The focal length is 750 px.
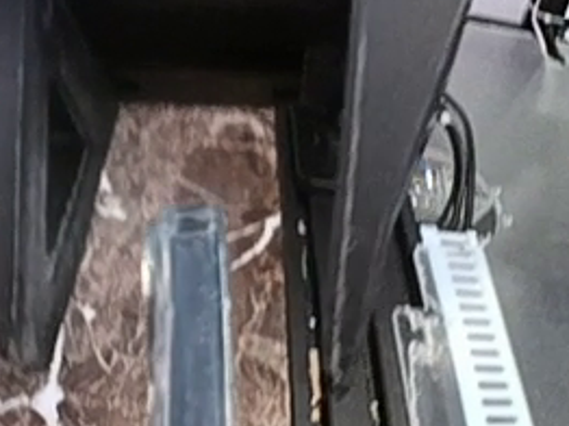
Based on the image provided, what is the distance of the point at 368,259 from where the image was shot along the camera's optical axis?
130mm

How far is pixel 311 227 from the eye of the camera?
0.451m

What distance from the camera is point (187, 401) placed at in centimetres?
9.2

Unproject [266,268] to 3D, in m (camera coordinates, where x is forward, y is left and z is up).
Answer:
(0.415, 0.010, -0.031)

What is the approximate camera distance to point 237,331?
37.7 centimetres

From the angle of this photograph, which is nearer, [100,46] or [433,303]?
[100,46]

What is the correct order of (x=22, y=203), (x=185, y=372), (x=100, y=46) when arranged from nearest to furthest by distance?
(x=185, y=372), (x=22, y=203), (x=100, y=46)

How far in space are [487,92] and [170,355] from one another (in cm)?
57.0

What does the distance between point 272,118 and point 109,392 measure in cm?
25.4

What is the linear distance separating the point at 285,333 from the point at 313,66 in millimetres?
230

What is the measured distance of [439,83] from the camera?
13.0 cm

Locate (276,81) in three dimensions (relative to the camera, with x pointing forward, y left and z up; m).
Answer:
(0.180, 0.002, 0.032)

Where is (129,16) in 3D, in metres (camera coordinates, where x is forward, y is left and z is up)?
(0.166, 0.036, 0.045)

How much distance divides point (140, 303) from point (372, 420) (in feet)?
0.432

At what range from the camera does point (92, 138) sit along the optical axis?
17.2 cm

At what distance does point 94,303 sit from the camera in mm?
371

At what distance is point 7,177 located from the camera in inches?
5.17

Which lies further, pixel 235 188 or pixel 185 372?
pixel 235 188

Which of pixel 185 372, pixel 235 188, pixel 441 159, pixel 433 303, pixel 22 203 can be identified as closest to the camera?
pixel 185 372

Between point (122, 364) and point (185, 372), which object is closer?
point (185, 372)

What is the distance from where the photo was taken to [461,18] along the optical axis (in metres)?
0.130

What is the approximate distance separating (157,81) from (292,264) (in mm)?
251

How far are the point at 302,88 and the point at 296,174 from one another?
30.2 centimetres
